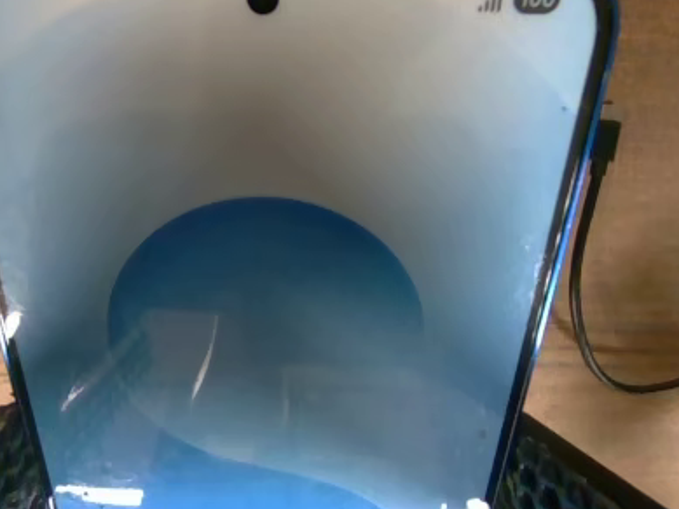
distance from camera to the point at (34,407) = 8.1 cm
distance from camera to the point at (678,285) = 30.3 cm
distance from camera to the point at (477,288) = 7.6 cm
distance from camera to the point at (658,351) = 31.5 cm
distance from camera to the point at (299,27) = 6.1 cm
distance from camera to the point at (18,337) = 7.6 cm
